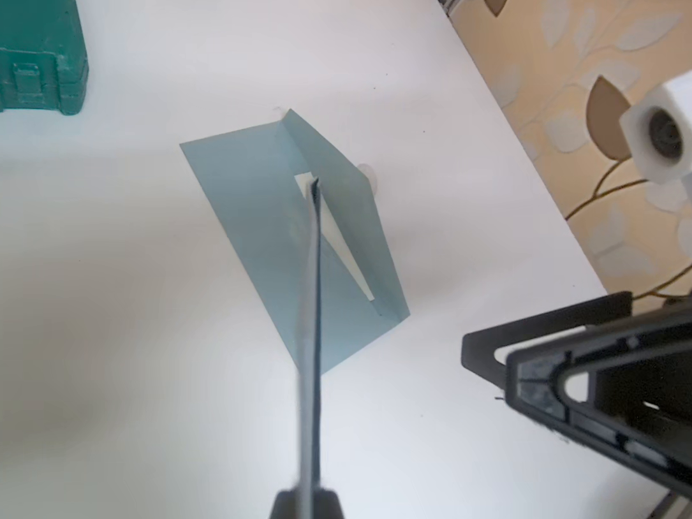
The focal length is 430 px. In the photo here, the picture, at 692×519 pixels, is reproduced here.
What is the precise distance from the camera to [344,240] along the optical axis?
40.0 centimetres

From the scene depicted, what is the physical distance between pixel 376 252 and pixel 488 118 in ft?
1.15

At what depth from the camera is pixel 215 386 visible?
11.39 inches

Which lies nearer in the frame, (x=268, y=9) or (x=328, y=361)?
(x=328, y=361)

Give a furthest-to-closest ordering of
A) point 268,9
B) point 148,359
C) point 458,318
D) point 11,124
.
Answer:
point 268,9, point 458,318, point 11,124, point 148,359

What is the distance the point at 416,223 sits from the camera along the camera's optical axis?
0.46 m

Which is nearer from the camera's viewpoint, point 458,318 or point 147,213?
point 147,213

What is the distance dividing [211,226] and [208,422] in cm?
14.3

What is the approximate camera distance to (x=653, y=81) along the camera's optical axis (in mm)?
578

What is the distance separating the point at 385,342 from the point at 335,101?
0.26 metres

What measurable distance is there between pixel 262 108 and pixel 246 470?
311 mm

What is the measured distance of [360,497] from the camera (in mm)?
308

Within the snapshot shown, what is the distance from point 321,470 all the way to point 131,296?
17.9 cm

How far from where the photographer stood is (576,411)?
12.6cm

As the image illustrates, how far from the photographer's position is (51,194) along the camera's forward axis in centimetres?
28.9

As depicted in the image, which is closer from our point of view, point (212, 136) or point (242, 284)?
point (242, 284)

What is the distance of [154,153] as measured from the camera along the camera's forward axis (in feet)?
1.12

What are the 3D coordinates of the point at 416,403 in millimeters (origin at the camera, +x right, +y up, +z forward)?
(57, -114, 364)

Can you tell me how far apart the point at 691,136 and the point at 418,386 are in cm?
26.0

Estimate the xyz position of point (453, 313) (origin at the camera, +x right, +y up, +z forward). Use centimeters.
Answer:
(10.3, -5.0, 43.0)

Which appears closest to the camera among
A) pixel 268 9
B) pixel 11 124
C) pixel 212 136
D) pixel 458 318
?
pixel 11 124

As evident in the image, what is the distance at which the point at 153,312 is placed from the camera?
290 millimetres

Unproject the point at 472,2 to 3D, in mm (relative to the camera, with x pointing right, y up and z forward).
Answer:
(206, 401, 747)
